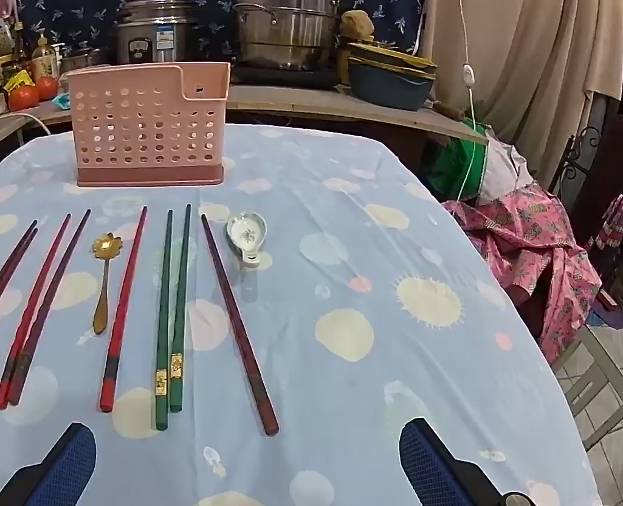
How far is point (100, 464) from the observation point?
0.155m

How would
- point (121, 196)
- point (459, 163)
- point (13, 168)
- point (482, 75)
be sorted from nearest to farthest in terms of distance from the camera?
point (121, 196) → point (13, 168) → point (459, 163) → point (482, 75)

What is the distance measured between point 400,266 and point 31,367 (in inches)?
12.68

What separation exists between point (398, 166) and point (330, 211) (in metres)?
0.240

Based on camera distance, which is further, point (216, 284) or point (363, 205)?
point (363, 205)

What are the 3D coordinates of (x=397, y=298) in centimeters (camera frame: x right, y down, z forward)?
(7.4, 3.6, 31.5)

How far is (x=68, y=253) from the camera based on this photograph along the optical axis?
11.60 inches

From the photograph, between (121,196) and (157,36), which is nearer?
(121,196)

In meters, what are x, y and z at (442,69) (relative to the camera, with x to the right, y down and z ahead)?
(0.478, -0.659, 1.171)

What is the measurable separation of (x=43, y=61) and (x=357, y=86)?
0.965 m

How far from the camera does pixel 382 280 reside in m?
0.330

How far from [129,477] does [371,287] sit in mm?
236

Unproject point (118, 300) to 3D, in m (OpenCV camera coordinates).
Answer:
(-0.146, 0.033, 0.259)

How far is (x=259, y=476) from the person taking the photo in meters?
0.171

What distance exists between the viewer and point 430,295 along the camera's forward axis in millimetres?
326

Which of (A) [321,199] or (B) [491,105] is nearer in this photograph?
(A) [321,199]

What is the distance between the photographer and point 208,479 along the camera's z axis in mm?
164

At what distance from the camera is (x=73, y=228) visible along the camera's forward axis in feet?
1.085

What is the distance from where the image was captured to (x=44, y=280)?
263 millimetres

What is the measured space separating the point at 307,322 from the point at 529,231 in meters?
0.879

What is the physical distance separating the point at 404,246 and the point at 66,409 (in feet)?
1.101

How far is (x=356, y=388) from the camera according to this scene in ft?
0.764

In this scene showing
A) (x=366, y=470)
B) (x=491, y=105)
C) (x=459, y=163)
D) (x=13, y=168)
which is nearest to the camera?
(x=366, y=470)
